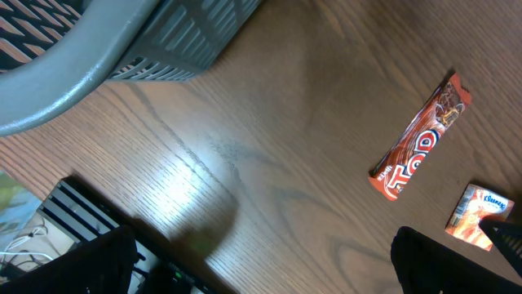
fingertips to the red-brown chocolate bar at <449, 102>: 37 centimeters.
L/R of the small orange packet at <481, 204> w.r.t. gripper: Right.
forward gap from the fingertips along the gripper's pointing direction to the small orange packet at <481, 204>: 22 centimeters.
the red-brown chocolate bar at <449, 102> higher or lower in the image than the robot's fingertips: Higher.
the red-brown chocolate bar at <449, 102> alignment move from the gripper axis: 25 centimeters to the right; 3 centimeters down.
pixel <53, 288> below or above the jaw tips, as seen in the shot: Below.
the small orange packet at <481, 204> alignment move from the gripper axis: 30 centimeters to the right; 16 centimeters down.
